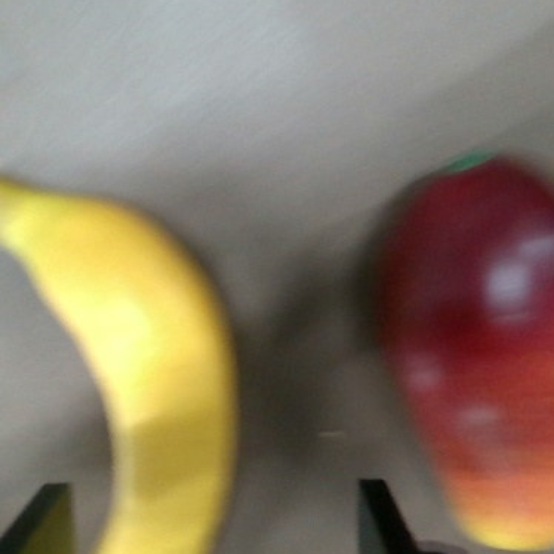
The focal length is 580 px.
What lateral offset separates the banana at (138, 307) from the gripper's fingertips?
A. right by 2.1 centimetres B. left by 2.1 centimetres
B. left by 2.1 centimetres
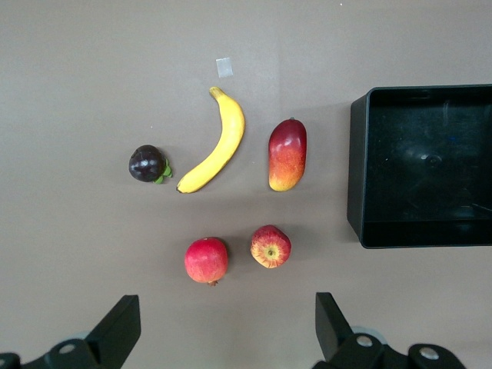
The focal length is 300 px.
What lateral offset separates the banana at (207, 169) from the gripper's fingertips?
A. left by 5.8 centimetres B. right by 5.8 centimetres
A. left by 5.8 centimetres
